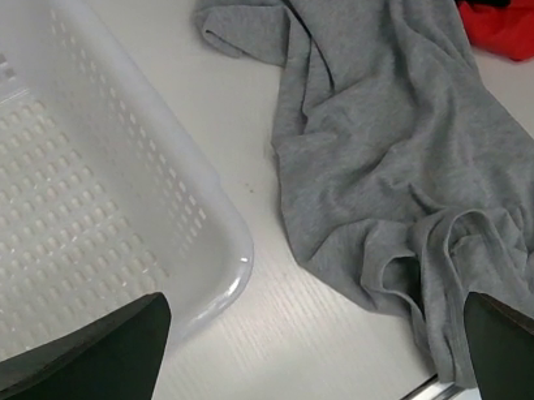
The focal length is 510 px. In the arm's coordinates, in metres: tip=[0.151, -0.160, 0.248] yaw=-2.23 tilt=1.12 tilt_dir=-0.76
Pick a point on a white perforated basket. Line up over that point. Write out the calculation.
White perforated basket: at (18, 184)
Spot straight below the gripper: (255, 337)
Gap right in the image ≈ -0.175 m
Gap up in the image ≈ 0.108 m
Image right, in the arm's axes = (cos(yaw), sin(yaw)) = (cos(-2.23), sin(-2.23)) = (-0.612, -0.790)
Image up, in the arm's axes = (-sin(yaw), cos(yaw)) = (0.790, -0.612)
Move = gap right * image right + gap up * image up = -0.175 * (-0.612, -0.790) + 0.108 * (0.790, -0.612) = (0.192, 0.072) m
Target = tip + move = (0.151, -0.160) + (0.192, 0.072) = (0.343, -0.088) m
Distance to move = sqrt(0.192^2 + 0.072^2) = 0.205 m
Lined up already (within 0.02 m)? 0.205 >= 0.02, so no
